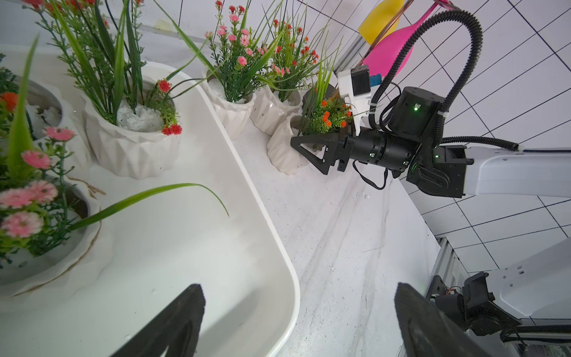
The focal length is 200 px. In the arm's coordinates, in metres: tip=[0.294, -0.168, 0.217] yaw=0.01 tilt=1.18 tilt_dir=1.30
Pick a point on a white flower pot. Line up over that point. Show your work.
White flower pot: at (270, 112)
Spot straight below the gripper: (199, 315)
Offset right in the image ≈ 0.037 m
Offset up in the image ≈ 0.302 m
Image right, in the arm's axes = (cos(yaw), sin(yaw)) = (cos(0.01), sin(0.01)) = (1.000, 0.010)
Image up, in the arm's axes = (-sin(yaw), cos(yaw)) = (-0.010, 1.000)
Move = offset right × image right + offset up × image up = 0.037 × (1.000, 0.010) + 0.302 × (-0.010, 1.000) = (0.034, 0.302) m
New position = tip + move = (0.294, -0.168) + (0.034, 0.302) = (0.328, 0.134) m
Length of the move = √(0.034² + 0.302²) = 0.304 m
Already lined up (within 0.02 m)? 0.304 ≥ 0.02, so no
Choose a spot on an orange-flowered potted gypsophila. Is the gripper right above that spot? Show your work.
Orange-flowered potted gypsophila: at (129, 93)
Spot straight below the gripper: (199, 315)
Offset right in the image ≈ -0.134 m
Offset up in the image ≈ 0.174 m
Image right, in the arm's axes = (cos(yaw), sin(yaw)) = (cos(0.01), sin(0.01)) = (1.000, 0.010)
Image up, in the arm's axes = (-sin(yaw), cos(yaw)) = (-0.010, 1.000)
Move = offset right × image right + offset up × image up = -0.134 × (1.000, 0.010) + 0.174 × (-0.010, 1.000) = (-0.136, 0.173) m
New position = tip + move = (0.294, -0.168) + (-0.136, 0.173) = (0.158, 0.005) m
Length of the move = √((-0.136)² + 0.173²) = 0.220 m
Lined up (within 0.02 m)? 0.220 ≥ 0.02, so no
